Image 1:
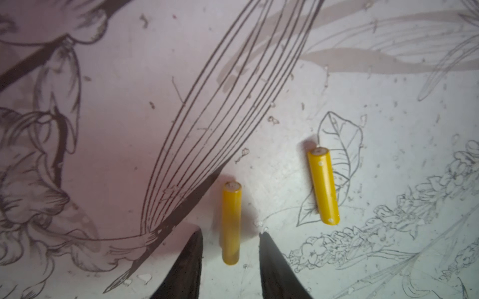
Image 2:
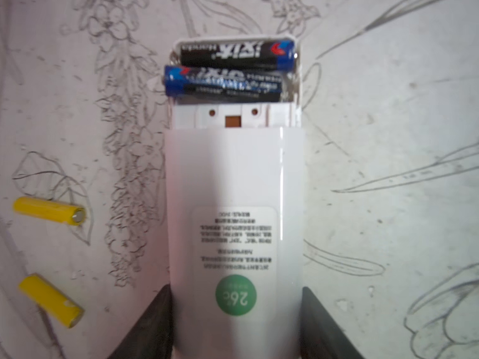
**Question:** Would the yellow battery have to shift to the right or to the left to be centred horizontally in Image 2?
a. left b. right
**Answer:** b. right

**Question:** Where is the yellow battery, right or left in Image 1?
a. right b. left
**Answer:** a. right

